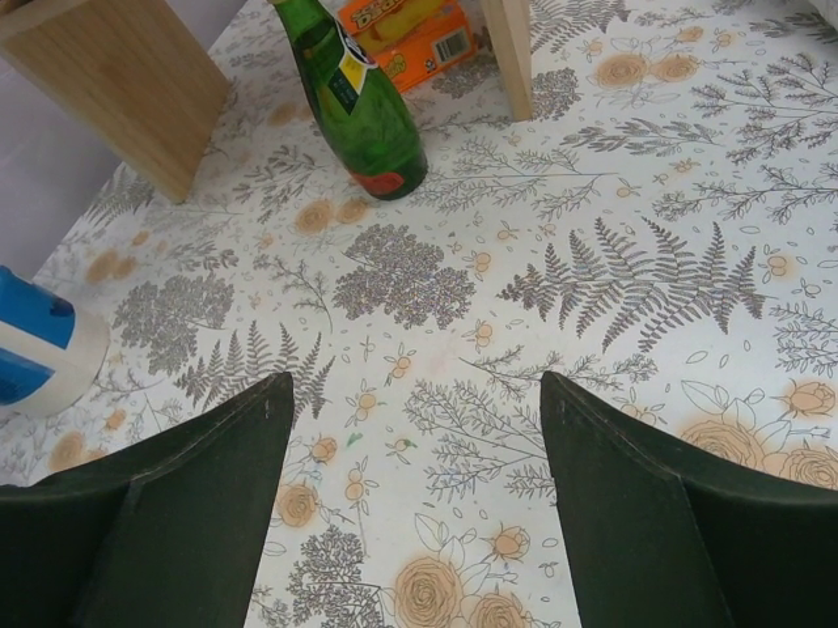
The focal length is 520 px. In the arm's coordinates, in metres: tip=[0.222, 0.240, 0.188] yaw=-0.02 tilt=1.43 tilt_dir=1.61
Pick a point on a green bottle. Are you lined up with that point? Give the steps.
Green bottle: pixel (368, 127)
Where the gripper would land if lowered vertically: (536, 504)
Offset right in the image ≈ -0.077 m
Offset up in the image ≈ 0.255 m
Image right, in the arm's axes = (cos(yaw), sin(yaw)) = (cos(-0.02), sin(-0.02)) = (1.000, -0.020)
Image up, in the arm's axes = (-sin(yaw), cos(yaw)) = (0.020, 1.000)
Move = offset right × image right + offset up × image up = -0.077 × (1.000, -0.020) + 0.255 × (0.020, 1.000) = (-0.072, 0.257) m
Target = tip + move = (0.222, 0.240) + (-0.072, 0.257) = (0.150, 0.497) m
Length of the move = √((-0.072)² + 0.257²) = 0.267 m
Lined up (within 0.02 m)? 0.267 ≥ 0.02, so no
